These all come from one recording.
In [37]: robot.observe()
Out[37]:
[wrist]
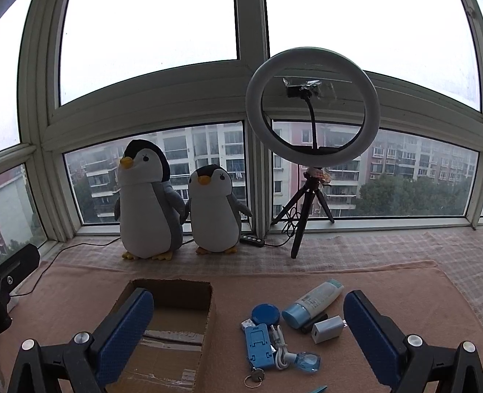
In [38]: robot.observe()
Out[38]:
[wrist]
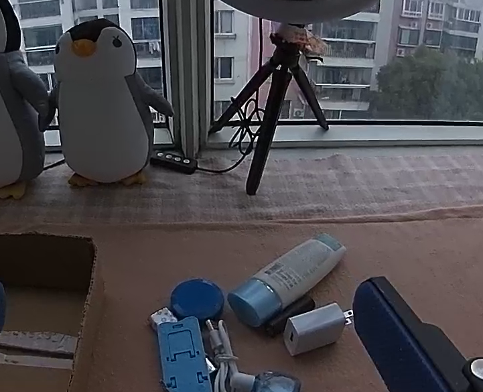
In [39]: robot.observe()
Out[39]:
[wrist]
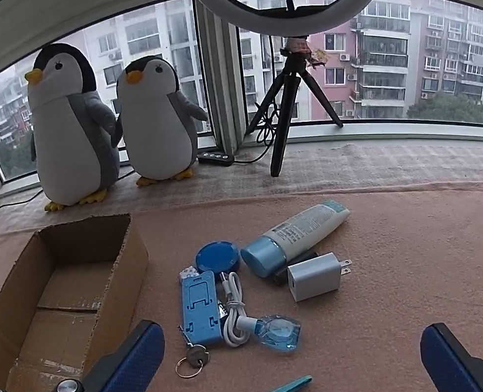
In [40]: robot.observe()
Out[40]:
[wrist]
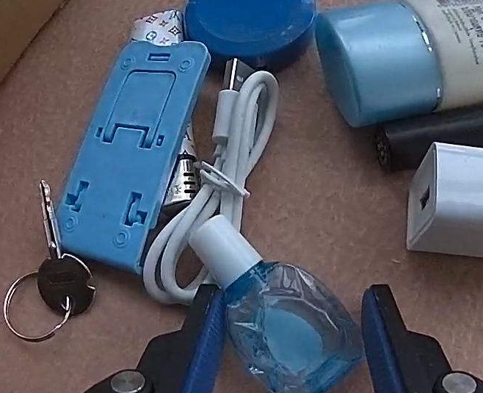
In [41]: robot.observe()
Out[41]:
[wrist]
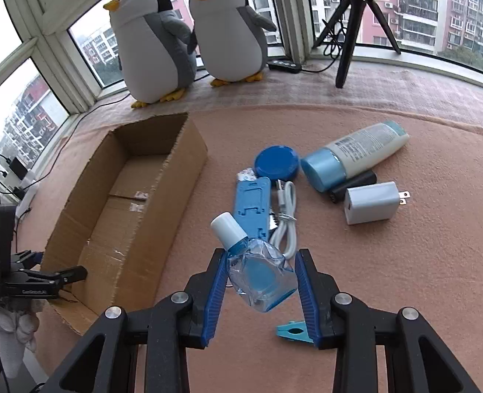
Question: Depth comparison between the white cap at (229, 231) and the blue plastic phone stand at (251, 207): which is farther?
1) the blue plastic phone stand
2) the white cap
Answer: 1

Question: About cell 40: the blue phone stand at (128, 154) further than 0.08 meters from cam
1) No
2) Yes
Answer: 2

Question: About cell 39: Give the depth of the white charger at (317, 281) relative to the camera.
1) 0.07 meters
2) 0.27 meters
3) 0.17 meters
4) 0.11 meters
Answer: 2

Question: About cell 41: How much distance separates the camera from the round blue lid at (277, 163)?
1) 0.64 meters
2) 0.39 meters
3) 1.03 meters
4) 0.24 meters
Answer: 4

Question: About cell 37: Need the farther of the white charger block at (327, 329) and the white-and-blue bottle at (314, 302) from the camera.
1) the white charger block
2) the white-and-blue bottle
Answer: 2

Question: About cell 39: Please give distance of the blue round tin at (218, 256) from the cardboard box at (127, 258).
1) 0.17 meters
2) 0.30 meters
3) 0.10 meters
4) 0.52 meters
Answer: 3

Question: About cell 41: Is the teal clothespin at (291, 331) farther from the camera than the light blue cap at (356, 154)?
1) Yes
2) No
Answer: 2

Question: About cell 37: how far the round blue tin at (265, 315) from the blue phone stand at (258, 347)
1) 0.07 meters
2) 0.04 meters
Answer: 1

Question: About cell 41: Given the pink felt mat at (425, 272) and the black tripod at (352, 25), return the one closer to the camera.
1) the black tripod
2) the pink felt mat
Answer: 2

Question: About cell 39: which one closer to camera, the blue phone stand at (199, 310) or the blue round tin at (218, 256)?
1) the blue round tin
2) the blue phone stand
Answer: 2

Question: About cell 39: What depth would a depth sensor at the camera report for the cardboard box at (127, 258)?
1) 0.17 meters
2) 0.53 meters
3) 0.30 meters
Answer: 3

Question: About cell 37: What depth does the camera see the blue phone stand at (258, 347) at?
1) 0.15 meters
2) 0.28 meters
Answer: 2

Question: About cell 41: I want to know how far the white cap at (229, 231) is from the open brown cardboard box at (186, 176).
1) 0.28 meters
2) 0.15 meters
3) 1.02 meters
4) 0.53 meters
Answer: 2

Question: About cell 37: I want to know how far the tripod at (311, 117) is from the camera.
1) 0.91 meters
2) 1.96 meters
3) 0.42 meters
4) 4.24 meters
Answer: 3

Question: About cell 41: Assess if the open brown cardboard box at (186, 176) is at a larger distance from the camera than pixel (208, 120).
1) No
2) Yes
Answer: 1

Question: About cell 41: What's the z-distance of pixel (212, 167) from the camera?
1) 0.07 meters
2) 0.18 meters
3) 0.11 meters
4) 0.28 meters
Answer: 4

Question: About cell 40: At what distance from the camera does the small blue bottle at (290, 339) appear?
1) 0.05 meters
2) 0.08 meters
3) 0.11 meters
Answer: 3

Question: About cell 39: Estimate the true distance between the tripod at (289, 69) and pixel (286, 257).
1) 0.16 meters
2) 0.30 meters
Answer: 2

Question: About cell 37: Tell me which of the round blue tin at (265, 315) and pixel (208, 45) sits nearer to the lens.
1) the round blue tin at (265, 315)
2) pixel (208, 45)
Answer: 1

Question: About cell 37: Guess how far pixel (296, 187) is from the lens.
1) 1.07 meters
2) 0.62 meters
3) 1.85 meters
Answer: 2

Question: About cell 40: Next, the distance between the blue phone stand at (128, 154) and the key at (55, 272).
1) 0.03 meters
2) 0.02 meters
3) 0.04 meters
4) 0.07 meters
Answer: 3

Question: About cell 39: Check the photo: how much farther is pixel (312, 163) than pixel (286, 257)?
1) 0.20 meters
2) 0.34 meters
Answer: 1

